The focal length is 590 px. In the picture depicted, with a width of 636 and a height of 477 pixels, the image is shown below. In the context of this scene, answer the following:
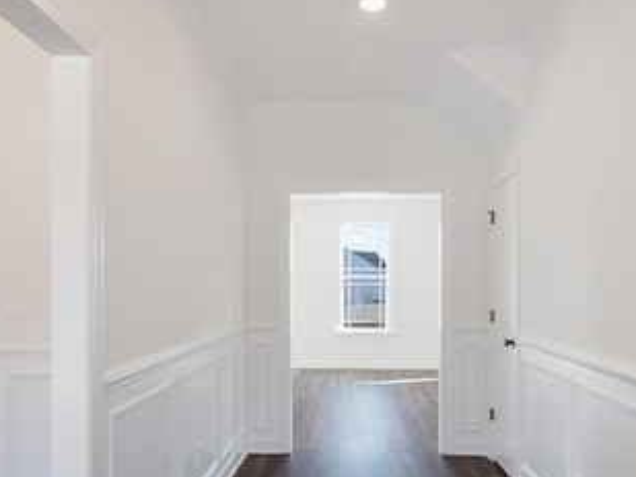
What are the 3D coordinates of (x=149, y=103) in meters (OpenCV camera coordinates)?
(-0.72, -0.57, 2.65)

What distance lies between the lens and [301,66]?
4065 mm

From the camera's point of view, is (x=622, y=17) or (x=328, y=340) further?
(x=328, y=340)

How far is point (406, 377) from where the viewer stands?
8492 millimetres

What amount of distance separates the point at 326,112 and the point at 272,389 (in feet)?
7.46

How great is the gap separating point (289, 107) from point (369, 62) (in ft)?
3.57

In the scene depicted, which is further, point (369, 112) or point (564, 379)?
point (369, 112)

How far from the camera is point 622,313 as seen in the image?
2.32 meters

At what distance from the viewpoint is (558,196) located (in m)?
3.14

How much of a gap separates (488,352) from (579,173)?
6.98 feet

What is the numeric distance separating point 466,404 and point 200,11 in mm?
3363

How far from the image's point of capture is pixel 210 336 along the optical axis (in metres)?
3.64

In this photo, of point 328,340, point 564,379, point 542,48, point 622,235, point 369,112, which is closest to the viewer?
point 622,235

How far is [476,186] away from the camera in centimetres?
475

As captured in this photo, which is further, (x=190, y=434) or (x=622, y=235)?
(x=190, y=434)

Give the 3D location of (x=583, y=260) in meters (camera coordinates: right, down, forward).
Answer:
(1.27, 0.11, 2.77)

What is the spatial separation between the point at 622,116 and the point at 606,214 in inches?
16.1

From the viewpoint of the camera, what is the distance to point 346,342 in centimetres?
947

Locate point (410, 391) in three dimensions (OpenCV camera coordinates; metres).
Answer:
(1.19, 1.97, 7.33)

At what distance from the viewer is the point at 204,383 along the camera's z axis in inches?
136

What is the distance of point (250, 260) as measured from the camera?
483 cm

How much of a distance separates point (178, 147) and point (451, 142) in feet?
8.23

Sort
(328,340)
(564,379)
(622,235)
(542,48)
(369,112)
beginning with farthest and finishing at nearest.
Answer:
1. (328,340)
2. (369,112)
3. (542,48)
4. (564,379)
5. (622,235)
